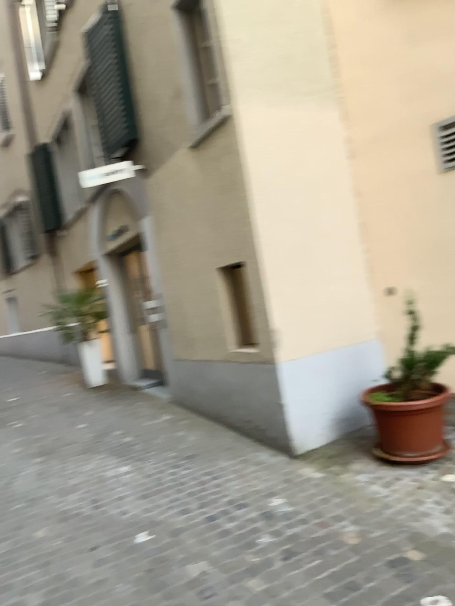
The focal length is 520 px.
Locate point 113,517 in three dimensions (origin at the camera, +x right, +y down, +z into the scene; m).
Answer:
(-0.72, 1.36, 3.33)

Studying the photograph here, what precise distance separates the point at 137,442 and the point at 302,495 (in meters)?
1.96

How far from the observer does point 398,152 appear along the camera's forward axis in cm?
407

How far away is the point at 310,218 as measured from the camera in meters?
4.26

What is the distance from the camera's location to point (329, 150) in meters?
4.42

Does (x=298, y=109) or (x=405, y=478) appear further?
(x=298, y=109)

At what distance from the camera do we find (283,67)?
4244 mm

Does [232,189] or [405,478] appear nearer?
[405,478]

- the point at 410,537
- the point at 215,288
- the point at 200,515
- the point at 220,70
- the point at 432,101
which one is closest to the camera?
the point at 410,537

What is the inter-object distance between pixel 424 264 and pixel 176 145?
249 cm

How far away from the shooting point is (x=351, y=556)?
2.59 meters

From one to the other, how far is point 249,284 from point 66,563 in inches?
90.9

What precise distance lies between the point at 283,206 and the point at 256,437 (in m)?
1.94

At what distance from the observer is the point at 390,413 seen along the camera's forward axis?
3.40 meters

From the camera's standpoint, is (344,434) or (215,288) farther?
(215,288)

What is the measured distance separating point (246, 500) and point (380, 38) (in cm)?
356

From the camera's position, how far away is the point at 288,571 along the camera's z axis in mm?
2529

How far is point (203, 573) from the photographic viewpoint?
8.52 feet

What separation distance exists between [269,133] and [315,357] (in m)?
1.81

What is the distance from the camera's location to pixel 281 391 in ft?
12.9

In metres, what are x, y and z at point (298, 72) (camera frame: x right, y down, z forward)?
(0.58, -1.90, 4.31)

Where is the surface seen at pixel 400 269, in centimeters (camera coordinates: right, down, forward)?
(139, -27, 420)

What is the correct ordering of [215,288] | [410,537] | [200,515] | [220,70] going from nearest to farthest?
[410,537] < [200,515] < [220,70] < [215,288]
